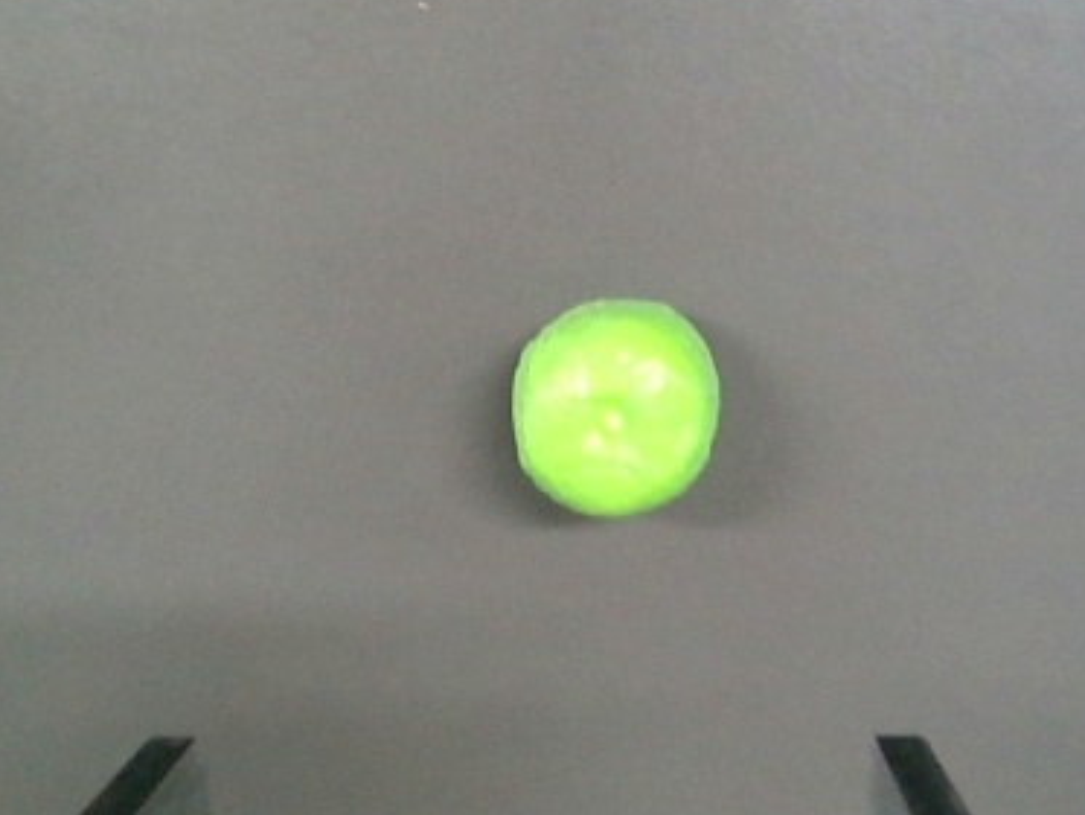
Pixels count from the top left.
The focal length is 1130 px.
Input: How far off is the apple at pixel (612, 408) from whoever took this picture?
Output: Approx. 36 centimetres.
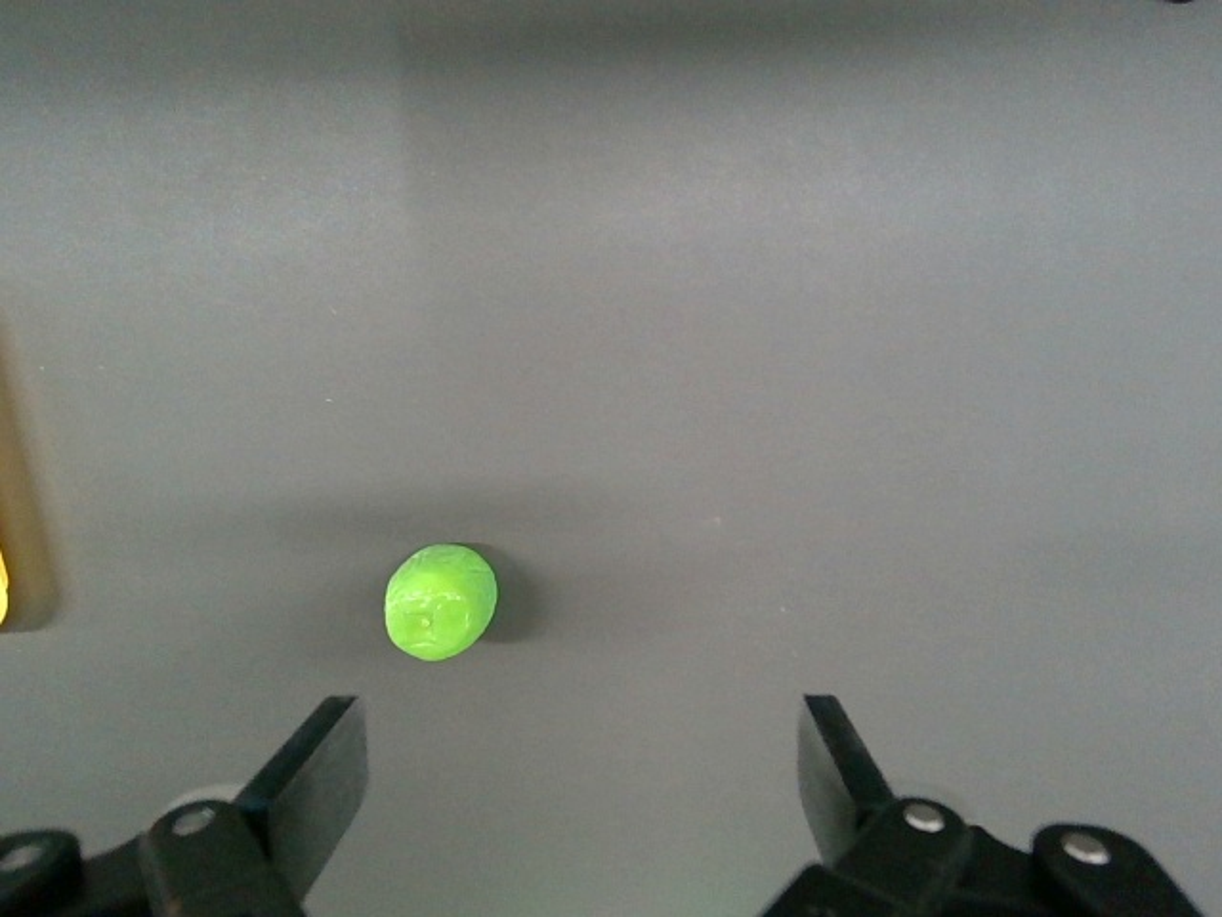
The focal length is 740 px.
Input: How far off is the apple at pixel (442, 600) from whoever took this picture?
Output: Approx. 49 centimetres.
